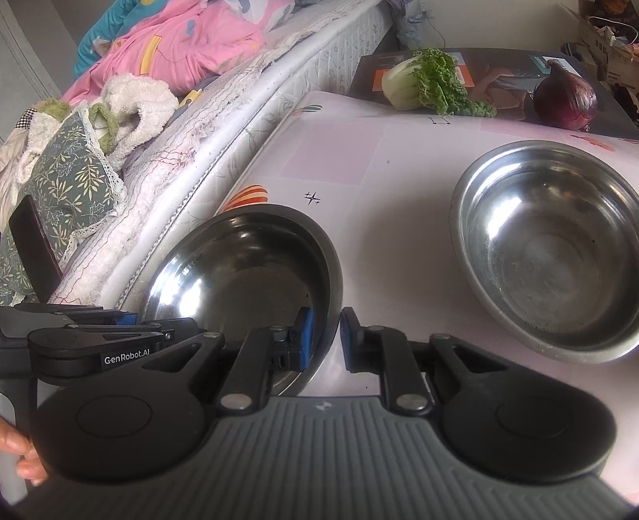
At which pixel can you see a bok choy, and how far away, in mm? 431,84, 328 mm
